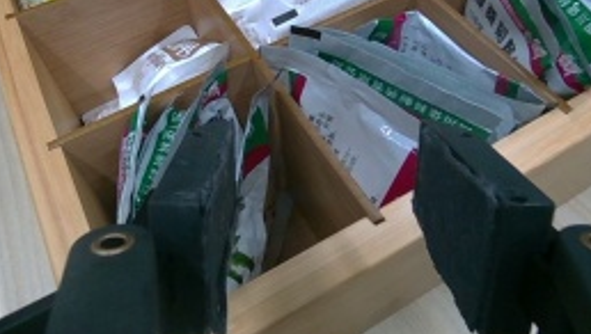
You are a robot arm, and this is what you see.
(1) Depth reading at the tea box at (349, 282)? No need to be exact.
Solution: 13 centimetres
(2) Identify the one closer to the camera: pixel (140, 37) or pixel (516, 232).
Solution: pixel (516, 232)
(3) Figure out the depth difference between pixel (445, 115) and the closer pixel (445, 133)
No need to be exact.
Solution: 6 centimetres
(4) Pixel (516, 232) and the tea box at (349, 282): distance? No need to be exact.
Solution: 6 centimetres
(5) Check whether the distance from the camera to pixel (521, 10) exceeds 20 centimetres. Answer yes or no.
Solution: no
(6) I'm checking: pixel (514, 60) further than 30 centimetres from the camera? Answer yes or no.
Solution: no
